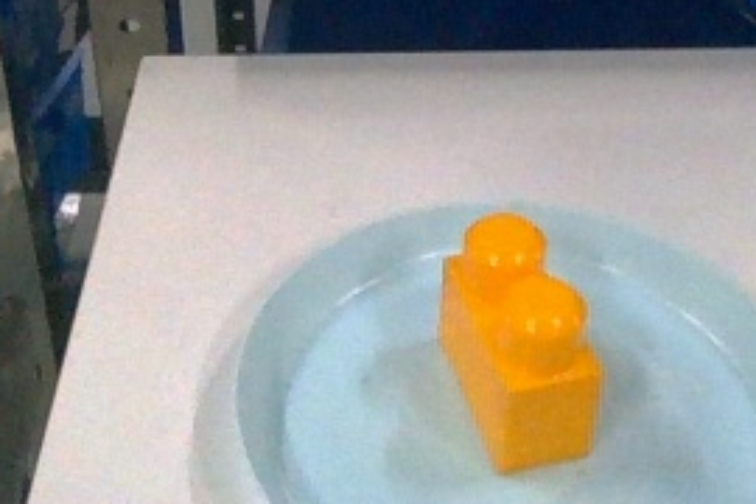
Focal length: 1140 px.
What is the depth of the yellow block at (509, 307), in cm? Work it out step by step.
Actual size ≈ 7.8 cm
Endpoints: (487, 216), (549, 466)
Size in pixels = √((549 - 487)² + (466 - 216)²) = 258 px
Distance from the camera = focal length × actual size / size in pixels = 1140 × 7.8 / 258 = 34.5 cm
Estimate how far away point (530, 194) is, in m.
0.478
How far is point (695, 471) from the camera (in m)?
0.348
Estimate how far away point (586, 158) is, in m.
0.503
